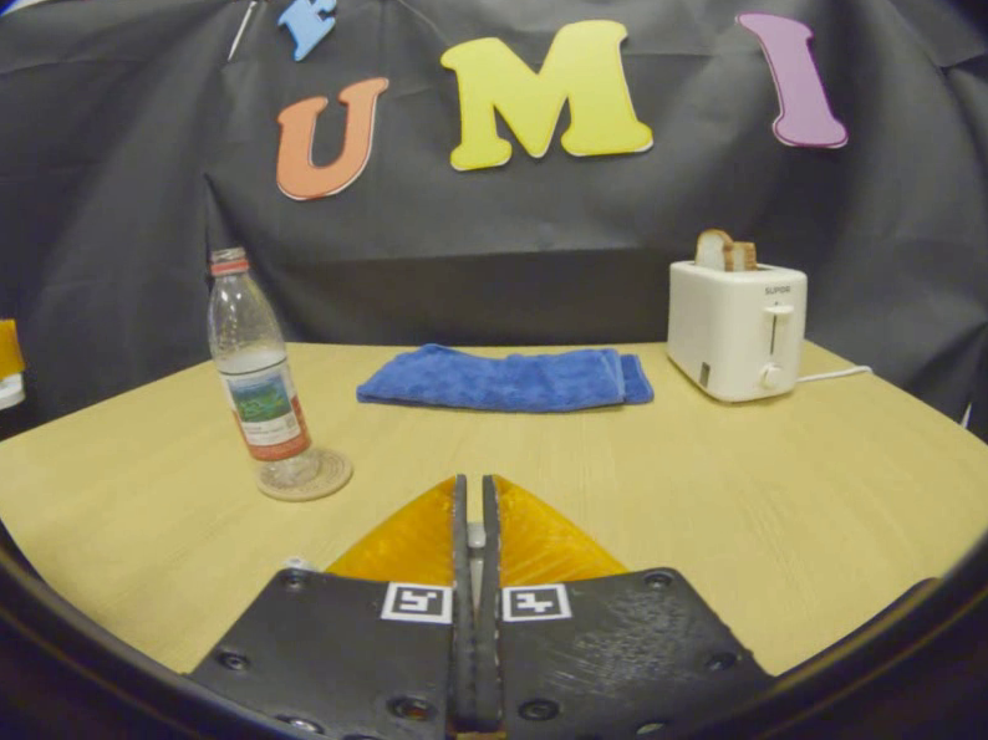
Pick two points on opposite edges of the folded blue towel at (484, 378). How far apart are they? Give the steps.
True span ≈ 38.0 cm
Edges: (371, 376), (649, 382)
Apparent span = √((649 − 371)² + (382 − 376)²) = 278 px
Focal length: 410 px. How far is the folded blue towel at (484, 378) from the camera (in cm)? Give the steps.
Depth = focal length × true span ÷ apparent span = 410 × 38.0 ÷ 278 = 56.0 cm
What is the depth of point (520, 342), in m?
0.742
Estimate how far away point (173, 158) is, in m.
0.755
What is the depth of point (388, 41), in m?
0.674
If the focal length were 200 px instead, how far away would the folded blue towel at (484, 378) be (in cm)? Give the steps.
Depth = focal length × true span ÷ apparent span = 200 × 38.0 ÷ 278 = 27.3 cm
